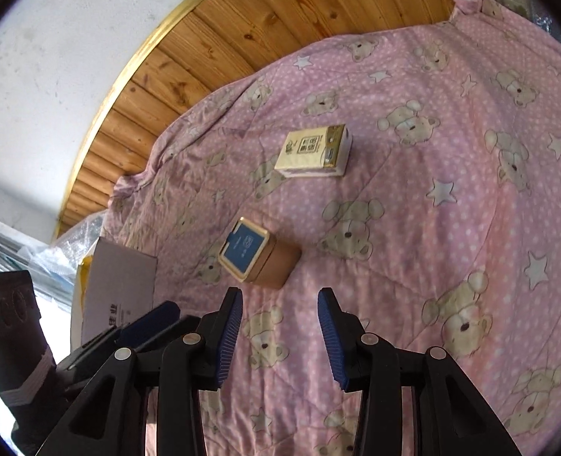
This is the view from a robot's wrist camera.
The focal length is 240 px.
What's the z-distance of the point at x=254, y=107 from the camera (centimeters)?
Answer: 33.9 centimeters
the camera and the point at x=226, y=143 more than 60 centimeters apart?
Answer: No
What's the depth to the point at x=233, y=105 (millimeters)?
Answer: 379 millimeters
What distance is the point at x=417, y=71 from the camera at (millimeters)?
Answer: 206 millimeters
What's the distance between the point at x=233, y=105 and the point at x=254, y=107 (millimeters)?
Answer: 66 millimeters
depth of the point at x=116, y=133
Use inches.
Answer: 17.0 inches
